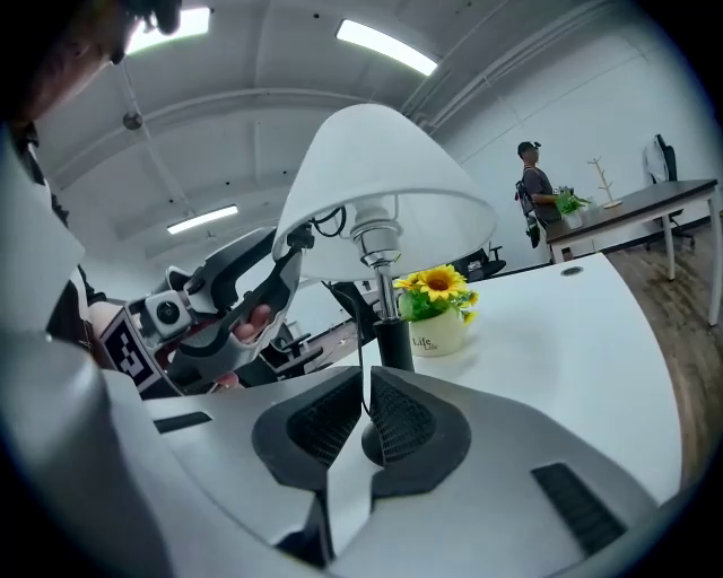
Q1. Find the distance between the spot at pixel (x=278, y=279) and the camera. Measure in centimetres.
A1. 13.6 cm

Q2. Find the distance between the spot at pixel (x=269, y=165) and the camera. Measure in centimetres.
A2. 254.8 cm

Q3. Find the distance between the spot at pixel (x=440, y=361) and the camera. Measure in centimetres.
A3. 29.0 cm

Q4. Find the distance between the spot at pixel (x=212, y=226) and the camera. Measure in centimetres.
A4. 308.3 cm

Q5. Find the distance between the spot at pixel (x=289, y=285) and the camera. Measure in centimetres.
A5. 14.2 cm

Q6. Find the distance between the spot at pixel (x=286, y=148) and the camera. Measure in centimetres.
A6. 235.9 cm

